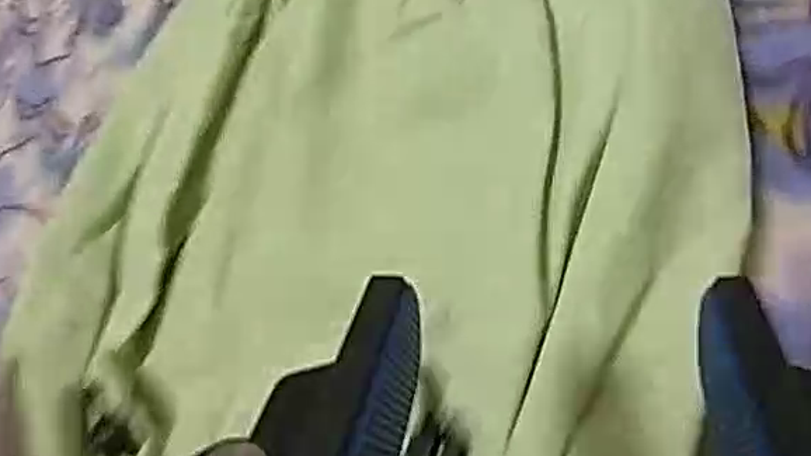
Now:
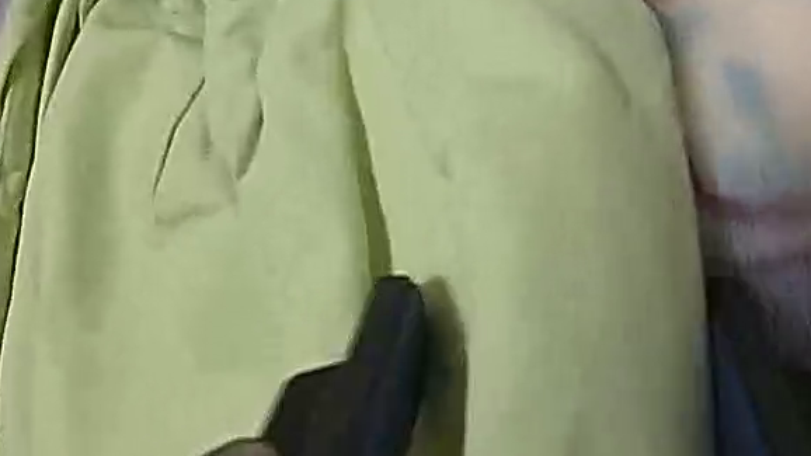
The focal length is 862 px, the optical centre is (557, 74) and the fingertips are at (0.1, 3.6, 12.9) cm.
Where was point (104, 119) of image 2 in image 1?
out of view
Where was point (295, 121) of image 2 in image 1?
out of view
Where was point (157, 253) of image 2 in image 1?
[396, 52]
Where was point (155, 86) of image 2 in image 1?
out of view
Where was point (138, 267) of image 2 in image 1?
[377, 63]
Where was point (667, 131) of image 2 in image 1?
out of view
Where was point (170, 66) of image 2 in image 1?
out of view
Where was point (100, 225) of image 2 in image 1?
[347, 37]
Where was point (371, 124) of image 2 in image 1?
out of view
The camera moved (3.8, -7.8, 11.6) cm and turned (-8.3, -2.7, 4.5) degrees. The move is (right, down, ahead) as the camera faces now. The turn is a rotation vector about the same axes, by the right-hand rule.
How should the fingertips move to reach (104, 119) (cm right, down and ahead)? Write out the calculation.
Match in image 1: out of view, so can't triangulate
Estimated depth ≈ 17.0 cm
Right of the camera ≈ -9.9 cm
Down from the camera ≈ 1.0 cm
Offset = (right, down, depth) - fingertips = (-9.9, 1.0, 17.0) - (0.1, 3.6, 12.9) = (-10.0, -2.6, 4.1) cm
Between the fingers? no
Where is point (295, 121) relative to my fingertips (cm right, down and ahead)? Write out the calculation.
Match in image 1: out of view, so can't triangulate
Estimated depth ≈ 14.2 cm
Right of the camera ≈ -4.5 cm
Down from the camera ≈ 0.8 cm
Offset = (right, down, depth) - fingertips = (-4.5, 0.8, 14.2) - (0.1, 3.6, 12.9) = (-4.6, -2.8, 1.3) cm
Between the fingers? no
